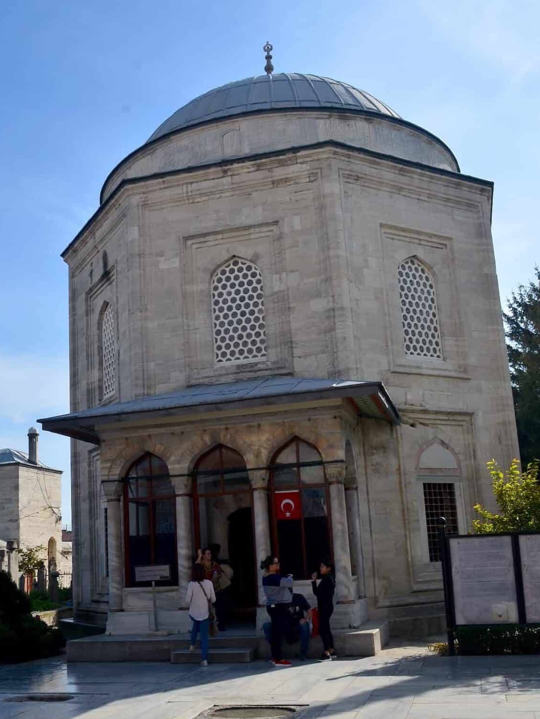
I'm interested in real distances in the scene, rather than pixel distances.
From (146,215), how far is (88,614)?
8.80 meters

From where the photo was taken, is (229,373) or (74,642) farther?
(229,373)

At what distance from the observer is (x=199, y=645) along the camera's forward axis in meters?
11.7

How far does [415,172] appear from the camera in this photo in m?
16.3

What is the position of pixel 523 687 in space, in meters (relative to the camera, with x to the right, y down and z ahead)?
(2.65, 3.44, 8.25)

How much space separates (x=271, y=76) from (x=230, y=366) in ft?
29.4

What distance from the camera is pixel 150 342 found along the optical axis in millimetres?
15616

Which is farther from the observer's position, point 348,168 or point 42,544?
point 42,544

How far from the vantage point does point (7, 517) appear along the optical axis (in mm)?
38320

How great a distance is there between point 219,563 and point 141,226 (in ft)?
22.9

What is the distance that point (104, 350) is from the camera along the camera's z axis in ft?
59.0

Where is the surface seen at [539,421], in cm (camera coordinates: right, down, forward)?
(797, 183, 2331)

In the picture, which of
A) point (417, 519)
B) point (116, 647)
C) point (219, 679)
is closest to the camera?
point (219, 679)

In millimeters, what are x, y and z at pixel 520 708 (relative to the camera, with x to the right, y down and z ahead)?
(2325, 3245, 7324)

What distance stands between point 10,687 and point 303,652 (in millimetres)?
3978

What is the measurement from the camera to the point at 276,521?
13.1 metres

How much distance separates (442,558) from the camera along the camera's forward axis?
10553mm

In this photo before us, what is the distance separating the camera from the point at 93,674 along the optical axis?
35.7 feet

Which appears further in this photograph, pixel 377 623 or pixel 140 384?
pixel 140 384

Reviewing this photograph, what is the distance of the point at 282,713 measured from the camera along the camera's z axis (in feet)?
25.9

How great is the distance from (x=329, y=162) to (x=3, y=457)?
31686 millimetres

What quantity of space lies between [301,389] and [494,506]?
223 inches

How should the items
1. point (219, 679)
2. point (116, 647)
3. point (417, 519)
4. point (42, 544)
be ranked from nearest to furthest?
point (219, 679), point (116, 647), point (417, 519), point (42, 544)
